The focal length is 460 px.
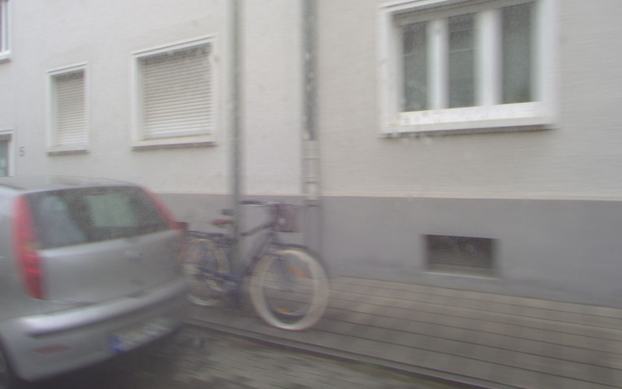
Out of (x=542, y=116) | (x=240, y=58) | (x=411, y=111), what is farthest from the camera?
(x=411, y=111)

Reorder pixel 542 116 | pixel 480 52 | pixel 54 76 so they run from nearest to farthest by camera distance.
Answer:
pixel 542 116 < pixel 480 52 < pixel 54 76

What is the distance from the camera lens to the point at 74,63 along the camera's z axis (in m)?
8.29

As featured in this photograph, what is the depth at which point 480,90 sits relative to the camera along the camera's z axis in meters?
5.79

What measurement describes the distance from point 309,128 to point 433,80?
1638 mm

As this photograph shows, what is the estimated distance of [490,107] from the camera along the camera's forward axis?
554 cm

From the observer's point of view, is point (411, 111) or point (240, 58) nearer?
point (240, 58)

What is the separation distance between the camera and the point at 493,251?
5548 millimetres

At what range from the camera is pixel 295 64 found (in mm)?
6179

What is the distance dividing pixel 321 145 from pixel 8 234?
163 inches

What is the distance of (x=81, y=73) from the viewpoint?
8.42 m

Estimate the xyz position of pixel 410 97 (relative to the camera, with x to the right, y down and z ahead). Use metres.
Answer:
(1.29, -1.22, 6.14)

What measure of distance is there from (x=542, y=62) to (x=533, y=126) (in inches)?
29.3

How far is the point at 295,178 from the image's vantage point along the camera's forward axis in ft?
20.5

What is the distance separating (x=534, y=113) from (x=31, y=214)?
5.04 meters

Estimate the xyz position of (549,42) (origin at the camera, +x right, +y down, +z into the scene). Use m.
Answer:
(2.50, -1.54, 5.09)

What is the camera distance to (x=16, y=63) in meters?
9.34

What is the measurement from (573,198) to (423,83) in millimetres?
2155

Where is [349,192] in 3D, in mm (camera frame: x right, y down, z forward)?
(501, -33, 6121)

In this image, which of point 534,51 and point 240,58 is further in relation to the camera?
point 534,51

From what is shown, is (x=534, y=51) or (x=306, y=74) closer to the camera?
(x=534, y=51)

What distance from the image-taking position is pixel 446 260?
5.75 metres

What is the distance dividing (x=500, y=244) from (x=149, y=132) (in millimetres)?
5559
